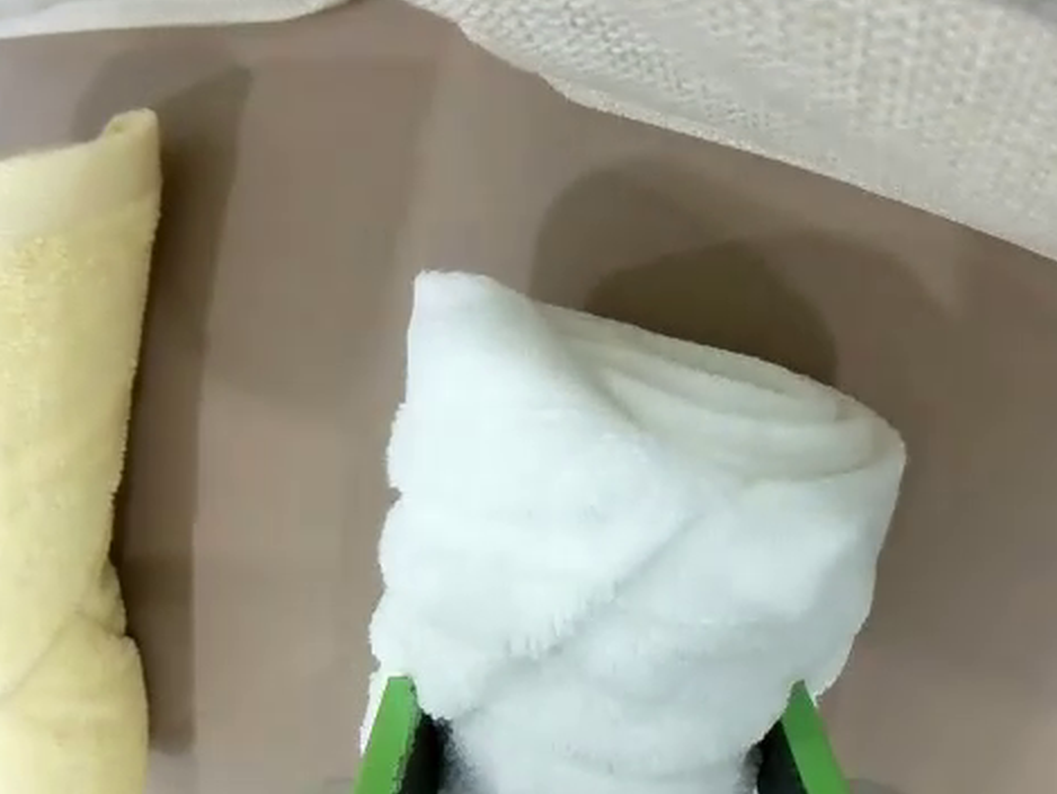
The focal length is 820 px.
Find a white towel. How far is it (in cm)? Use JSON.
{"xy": [636, 524], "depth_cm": 10.8}
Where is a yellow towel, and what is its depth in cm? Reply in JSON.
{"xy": [25, 249], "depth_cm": 14.1}
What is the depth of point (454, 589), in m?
0.12
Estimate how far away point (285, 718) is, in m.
0.23
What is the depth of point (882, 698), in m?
0.17
